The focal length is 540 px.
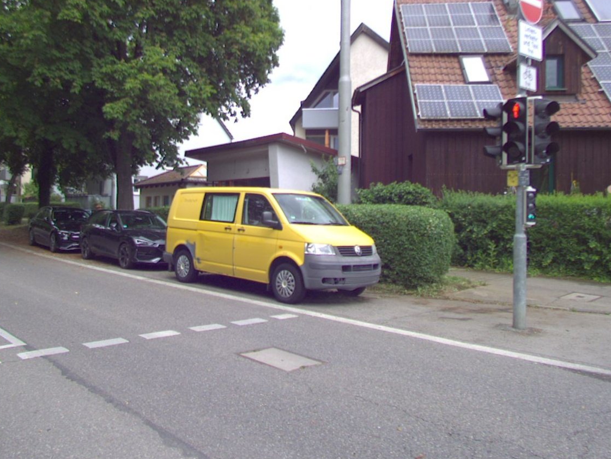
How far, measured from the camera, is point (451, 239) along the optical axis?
1097 centimetres

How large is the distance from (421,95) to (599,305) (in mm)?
8376

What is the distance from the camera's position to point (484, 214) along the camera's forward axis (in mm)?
14368

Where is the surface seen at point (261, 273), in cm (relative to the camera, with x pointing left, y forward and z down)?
(78, 943, 74)

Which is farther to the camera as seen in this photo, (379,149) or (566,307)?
(379,149)

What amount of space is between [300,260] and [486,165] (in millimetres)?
9167

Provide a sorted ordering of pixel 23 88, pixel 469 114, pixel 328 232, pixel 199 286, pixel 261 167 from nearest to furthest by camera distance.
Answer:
pixel 328 232 < pixel 199 286 < pixel 469 114 < pixel 23 88 < pixel 261 167

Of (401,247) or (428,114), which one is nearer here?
(401,247)

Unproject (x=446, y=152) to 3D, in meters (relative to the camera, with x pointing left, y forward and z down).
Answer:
(-3.98, 15.94, -2.15)

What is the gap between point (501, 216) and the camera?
14155 millimetres

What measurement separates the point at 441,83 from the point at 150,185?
2181 cm

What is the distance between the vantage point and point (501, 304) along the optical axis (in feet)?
32.3

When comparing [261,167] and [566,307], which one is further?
[261,167]

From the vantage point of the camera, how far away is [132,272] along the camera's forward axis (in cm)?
1244

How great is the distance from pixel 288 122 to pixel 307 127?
146 centimetres

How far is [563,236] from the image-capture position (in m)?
13.2

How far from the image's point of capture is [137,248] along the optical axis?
500 inches

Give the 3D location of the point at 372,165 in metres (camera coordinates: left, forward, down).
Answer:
(-2.38, 19.98, -2.26)

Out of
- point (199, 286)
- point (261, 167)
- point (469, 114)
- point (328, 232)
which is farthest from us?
point (261, 167)

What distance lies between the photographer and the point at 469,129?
1565cm

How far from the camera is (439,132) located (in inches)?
629

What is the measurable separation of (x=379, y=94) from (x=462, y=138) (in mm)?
4910

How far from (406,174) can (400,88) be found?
122 inches
